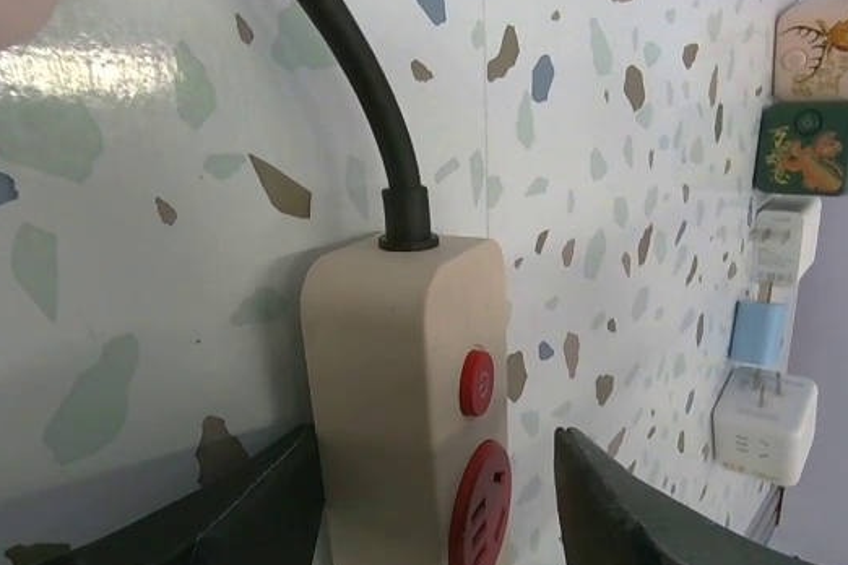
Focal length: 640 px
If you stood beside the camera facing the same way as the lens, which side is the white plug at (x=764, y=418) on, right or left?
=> Right.
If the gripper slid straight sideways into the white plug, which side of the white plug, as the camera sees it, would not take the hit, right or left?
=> Right.
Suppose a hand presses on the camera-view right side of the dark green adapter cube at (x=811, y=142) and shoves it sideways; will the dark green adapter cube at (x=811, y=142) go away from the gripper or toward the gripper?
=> Toward the gripper.
